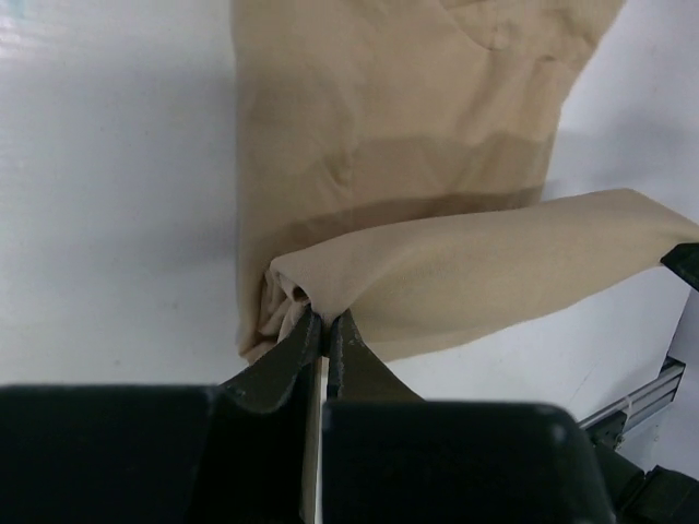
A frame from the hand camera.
What distance separates pixel (102,64) from the camera?

About 6.2 in.

What distance separates pixel (320,257) from the camera?

About 6.5 in.

What distance separates pixel (72,405) from the camera?

About 1.3 in.

